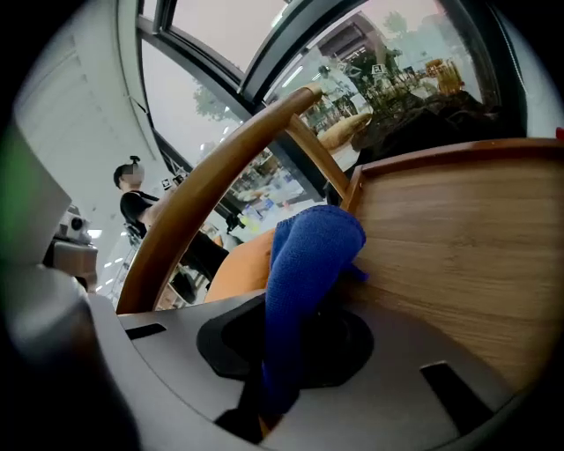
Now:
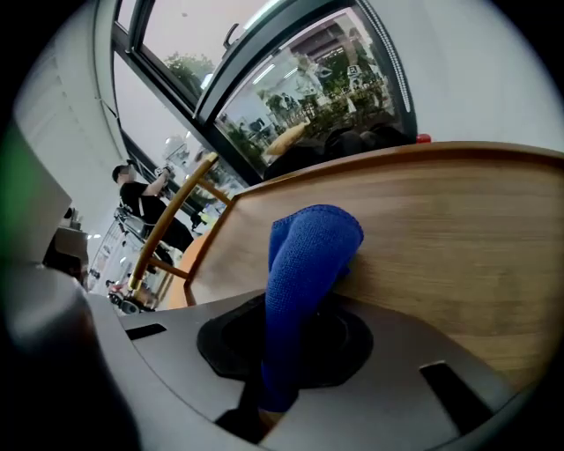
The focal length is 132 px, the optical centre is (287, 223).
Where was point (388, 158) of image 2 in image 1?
moved
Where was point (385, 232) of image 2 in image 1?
moved
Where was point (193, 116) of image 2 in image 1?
[237, 90]
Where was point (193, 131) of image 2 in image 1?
[237, 109]
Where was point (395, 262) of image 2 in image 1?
moved
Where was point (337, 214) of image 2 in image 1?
on the gripper
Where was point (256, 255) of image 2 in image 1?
out of view
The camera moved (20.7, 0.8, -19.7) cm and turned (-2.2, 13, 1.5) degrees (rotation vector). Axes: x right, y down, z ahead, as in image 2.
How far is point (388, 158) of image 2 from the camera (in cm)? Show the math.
Same point in image 1: it moved, so can't triangulate
Depth ≈ 11.0 cm
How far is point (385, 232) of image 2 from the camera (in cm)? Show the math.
Same point in image 1: it moved, so can't triangulate
Depth ≈ 9.0 cm
